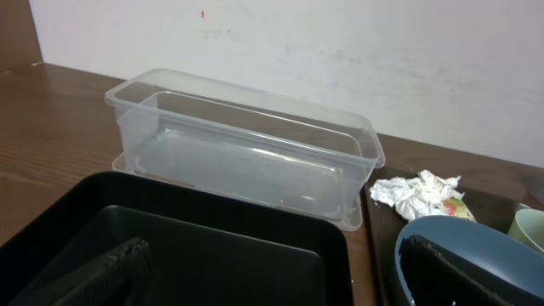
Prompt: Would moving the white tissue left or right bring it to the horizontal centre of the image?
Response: Left

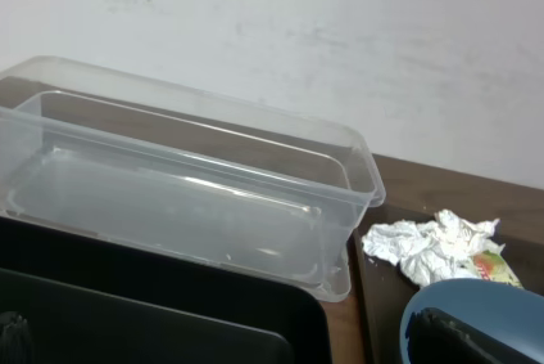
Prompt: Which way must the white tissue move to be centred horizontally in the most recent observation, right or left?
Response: Left

